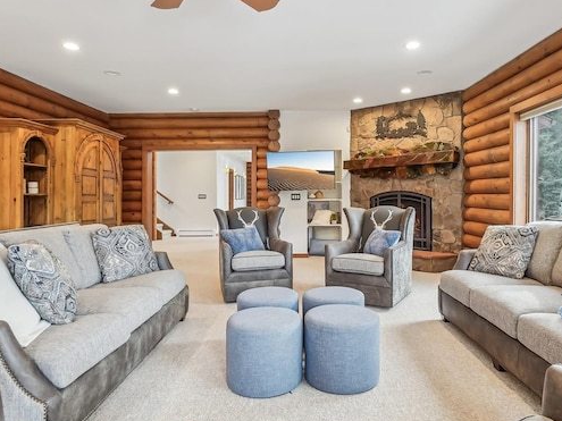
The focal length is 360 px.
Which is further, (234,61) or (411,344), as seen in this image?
(234,61)

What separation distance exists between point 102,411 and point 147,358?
0.63 m

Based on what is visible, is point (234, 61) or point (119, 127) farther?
point (119, 127)

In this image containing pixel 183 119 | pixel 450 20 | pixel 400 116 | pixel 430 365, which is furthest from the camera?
pixel 183 119

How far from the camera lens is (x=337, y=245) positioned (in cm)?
408

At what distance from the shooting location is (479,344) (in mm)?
2530

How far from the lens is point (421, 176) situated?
5.54m

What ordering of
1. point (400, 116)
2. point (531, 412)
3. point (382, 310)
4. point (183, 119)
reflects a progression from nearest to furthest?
point (531, 412) → point (382, 310) → point (400, 116) → point (183, 119)

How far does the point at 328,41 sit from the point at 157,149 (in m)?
4.39

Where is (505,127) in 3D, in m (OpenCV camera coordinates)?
(2.70, -1.00, 4.16)

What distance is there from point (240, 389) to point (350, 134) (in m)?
5.10

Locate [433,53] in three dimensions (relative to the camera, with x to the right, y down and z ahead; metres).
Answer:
(1.63, -1.68, 3.75)

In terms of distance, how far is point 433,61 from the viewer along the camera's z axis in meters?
3.98

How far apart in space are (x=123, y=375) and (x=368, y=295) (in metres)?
2.31

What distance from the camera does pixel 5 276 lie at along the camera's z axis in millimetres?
1985

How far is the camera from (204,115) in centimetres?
681

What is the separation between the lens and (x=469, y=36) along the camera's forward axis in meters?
3.34

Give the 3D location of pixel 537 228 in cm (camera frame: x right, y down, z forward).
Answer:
(214, 15, 289)

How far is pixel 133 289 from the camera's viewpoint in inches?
106

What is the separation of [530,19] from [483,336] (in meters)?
2.70

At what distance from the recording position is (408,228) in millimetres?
3998

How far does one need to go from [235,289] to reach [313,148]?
11.3 ft

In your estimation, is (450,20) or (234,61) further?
(234,61)
